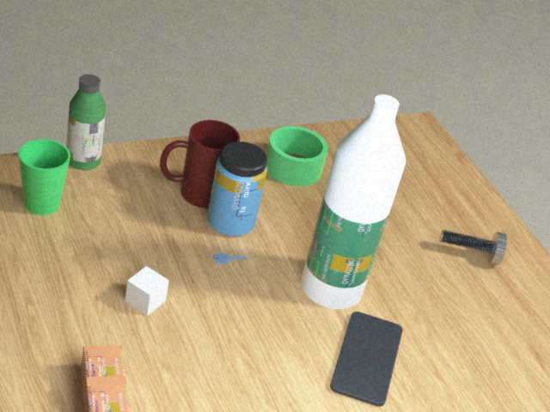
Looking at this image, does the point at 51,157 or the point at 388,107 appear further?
the point at 51,157

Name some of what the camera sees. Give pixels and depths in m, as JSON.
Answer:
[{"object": "phone", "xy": [367, 359], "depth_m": 1.333}, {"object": "bolt", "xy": [479, 244], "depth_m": 1.522}]

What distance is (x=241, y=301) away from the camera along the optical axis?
138.4cm

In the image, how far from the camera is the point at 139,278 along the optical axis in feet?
4.361

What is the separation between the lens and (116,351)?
1227mm

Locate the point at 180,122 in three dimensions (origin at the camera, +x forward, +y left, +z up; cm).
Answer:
(295.5, 27.1, 23.9)

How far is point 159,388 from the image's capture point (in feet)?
4.086

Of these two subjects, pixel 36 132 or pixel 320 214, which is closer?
pixel 320 214

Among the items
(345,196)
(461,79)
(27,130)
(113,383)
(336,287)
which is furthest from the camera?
(461,79)

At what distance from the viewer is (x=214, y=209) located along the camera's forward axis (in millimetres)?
1461

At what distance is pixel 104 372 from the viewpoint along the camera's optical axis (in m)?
1.200

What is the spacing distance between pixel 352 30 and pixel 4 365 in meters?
2.522

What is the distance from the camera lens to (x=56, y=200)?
1436mm

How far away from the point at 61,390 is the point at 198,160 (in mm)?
405

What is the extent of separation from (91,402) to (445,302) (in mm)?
540

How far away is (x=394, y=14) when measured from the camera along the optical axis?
3.699 m

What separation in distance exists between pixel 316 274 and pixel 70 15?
215.1 cm

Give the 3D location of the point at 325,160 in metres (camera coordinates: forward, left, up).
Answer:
(1.666, -0.081, 0.074)
